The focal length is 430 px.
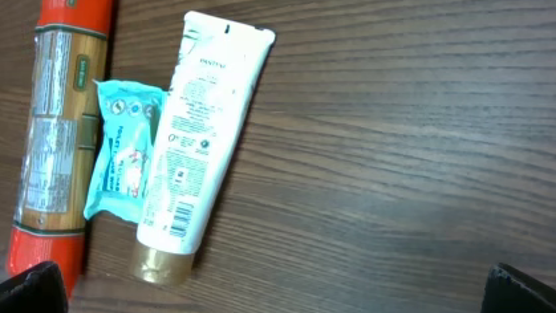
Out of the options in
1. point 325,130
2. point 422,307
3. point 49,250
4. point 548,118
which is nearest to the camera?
point 548,118

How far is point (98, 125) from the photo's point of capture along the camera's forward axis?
40.1 centimetres

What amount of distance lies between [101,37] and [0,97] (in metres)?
0.17

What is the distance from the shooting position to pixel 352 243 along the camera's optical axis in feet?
1.05

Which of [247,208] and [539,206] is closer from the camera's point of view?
[539,206]

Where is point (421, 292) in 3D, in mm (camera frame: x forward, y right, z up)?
(301, 98, -92)

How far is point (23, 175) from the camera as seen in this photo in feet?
1.27

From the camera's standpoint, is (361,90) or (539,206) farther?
(361,90)

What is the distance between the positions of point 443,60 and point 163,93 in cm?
22.6

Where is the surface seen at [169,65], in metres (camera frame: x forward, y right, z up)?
(0.385, -0.099, 0.083)

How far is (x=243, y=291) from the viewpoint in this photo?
348mm

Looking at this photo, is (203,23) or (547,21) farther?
(203,23)

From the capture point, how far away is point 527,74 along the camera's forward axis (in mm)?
282

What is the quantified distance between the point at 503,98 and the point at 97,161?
0.32 metres

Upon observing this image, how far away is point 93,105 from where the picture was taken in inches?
15.28

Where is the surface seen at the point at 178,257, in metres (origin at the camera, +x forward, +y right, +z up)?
(0.327, -0.075, -0.076)

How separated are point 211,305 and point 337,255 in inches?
4.54

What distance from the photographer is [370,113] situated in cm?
31.8

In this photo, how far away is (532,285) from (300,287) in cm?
26.2

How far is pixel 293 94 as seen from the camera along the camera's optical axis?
0.34 meters

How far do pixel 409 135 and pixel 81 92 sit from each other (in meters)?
0.28

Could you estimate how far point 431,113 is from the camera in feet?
0.99

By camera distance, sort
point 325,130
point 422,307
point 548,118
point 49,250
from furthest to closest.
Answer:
point 49,250 → point 325,130 → point 422,307 → point 548,118
